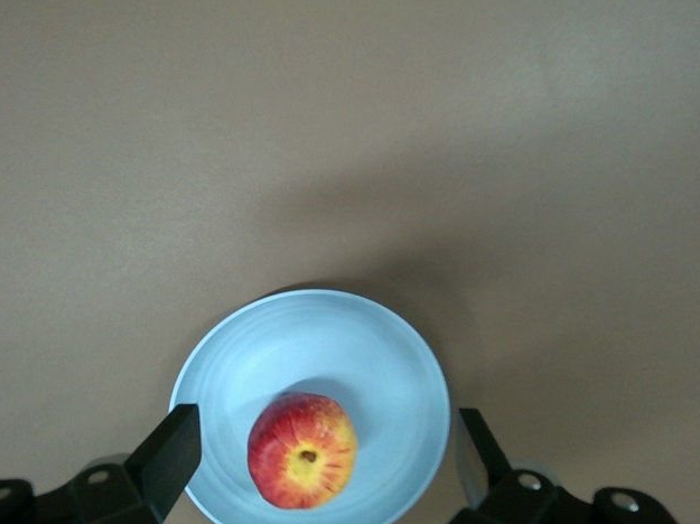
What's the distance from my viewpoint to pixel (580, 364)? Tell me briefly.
Roughly 35.0 cm from the viewpoint.
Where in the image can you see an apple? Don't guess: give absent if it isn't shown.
(302, 450)
